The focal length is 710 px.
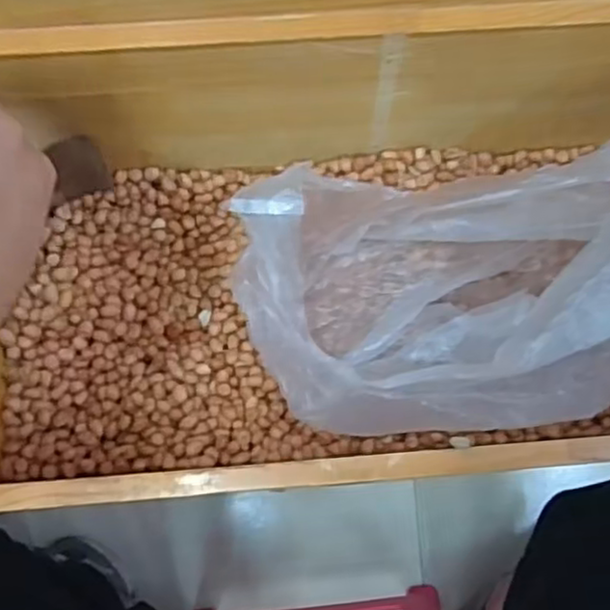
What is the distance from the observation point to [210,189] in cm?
59.5

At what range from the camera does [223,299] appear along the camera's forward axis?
0.587 metres

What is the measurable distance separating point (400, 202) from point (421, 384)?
13.1 cm

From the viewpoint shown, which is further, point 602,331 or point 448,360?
point 448,360

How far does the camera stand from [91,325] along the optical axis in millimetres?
555

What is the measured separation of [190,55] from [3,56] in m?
0.104

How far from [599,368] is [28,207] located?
0.358 m

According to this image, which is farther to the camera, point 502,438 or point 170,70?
point 502,438

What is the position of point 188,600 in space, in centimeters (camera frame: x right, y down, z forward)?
(-16.4, 42.4, 97.4)

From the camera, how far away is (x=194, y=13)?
1.357 ft

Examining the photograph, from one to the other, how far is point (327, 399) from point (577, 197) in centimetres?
22.1

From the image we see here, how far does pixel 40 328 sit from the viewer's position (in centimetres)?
53.9

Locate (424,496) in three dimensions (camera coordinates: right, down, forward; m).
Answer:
(0.178, 0.288, 1.013)

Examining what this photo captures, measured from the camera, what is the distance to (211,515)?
100.6cm

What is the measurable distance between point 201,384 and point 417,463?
0.225 meters

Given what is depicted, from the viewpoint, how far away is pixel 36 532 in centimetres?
102.5

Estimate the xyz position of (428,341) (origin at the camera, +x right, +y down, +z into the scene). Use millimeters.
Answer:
(92, 30, 517)

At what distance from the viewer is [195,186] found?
593 mm

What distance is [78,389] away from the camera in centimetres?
54.6

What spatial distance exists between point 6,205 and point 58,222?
0.945ft
